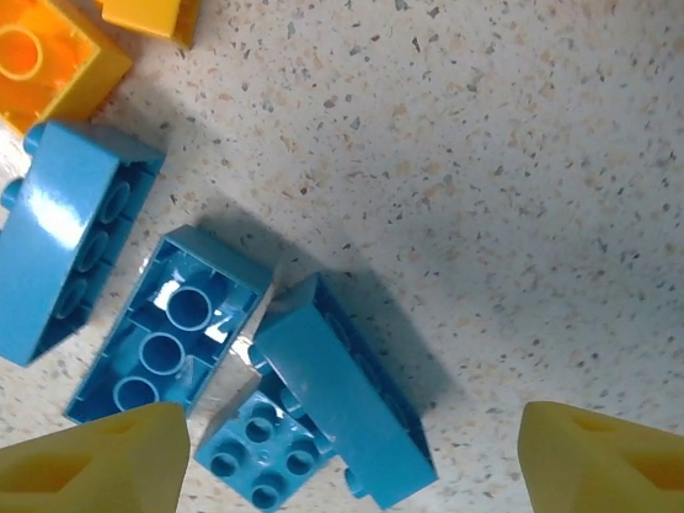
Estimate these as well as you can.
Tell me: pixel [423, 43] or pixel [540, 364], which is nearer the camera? pixel [423, 43]
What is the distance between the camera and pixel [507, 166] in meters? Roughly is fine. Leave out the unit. 0.15
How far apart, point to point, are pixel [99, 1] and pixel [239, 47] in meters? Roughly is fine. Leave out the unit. 0.04
